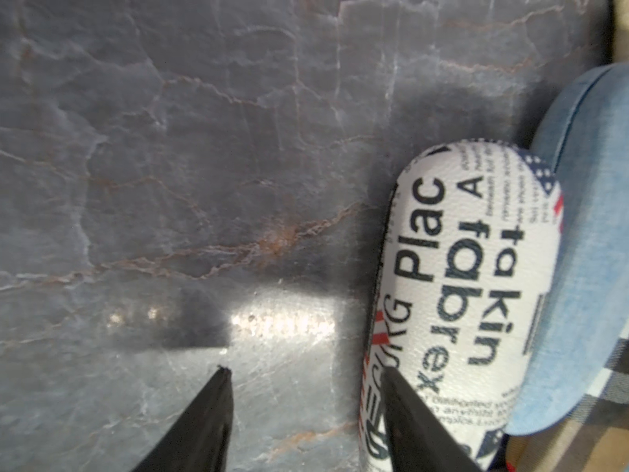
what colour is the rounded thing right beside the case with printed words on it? light blue
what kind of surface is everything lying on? it's a shiny grey surface with marble-like veins.
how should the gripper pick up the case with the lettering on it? grip it gently across its narrow sides, taking care not to catch the case next to it.
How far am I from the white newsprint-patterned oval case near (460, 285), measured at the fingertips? 63 mm
